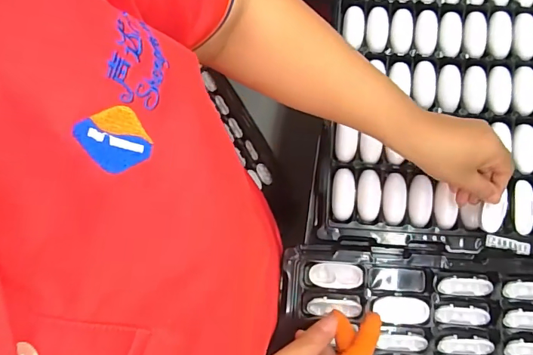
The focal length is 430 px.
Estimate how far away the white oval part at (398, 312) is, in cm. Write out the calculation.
Edge pixels: (372, 310), (430, 310)
Actual span ≈ 6.3 cm
Span in pixels = 430 - 372 = 58 px
Depth = focal length × actual span / span in pixels = 430 × 6.3 / 58 = 46.7 cm
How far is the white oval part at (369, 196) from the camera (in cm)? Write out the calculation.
Edge pixels: (370, 169), (367, 223)
Actual span ≈ 6.4 cm
Span in pixels = √((370 - 367)² + (223 - 169)²) = 54 px
Depth = focal length × actual span / span in pixels = 430 × 6.4 / 54 = 51.0 cm
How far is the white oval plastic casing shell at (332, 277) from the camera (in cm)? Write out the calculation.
Edge pixels: (307, 274), (363, 277)
Actual span ≈ 6.2 cm
Span in pixels = √((363 - 307)² + (277 - 274)²) = 56 px
Depth = focal length × actual span / span in pixels = 430 × 6.2 / 56 = 47.6 cm
